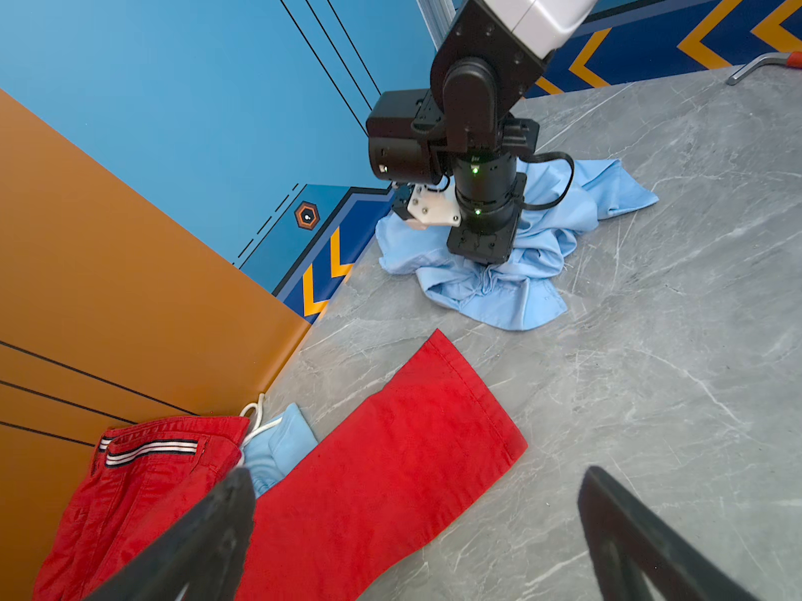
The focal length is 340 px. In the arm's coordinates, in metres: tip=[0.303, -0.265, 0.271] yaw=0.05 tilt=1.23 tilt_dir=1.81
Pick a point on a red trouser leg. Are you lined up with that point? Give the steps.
Red trouser leg: pixel (392, 469)
Going straight down, the gripper lands at: (572, 564)
Error right in the image ≈ -0.161 m
Error up in the image ≈ 0.085 m
Image right, in the arm's axes = (cos(yaw), sin(yaw)) = (cos(0.05), sin(0.05)) = (0.999, 0.050)
Image up, in the arm's axes = (-sin(yaw), cos(yaw)) = (-0.050, 0.999)
Move = error right · image right + error up · image up = -0.161 · (0.999, 0.050) + 0.085 · (-0.050, 0.999) = (-0.165, 0.077) m
Target = tip + move = (0.303, -0.265) + (-0.165, 0.077) = (0.138, -0.188) m
Length of the move = √((-0.165)² + 0.077²) = 0.182 m
Lined up (within 0.02 m)? 0.182 ≥ 0.02, so no
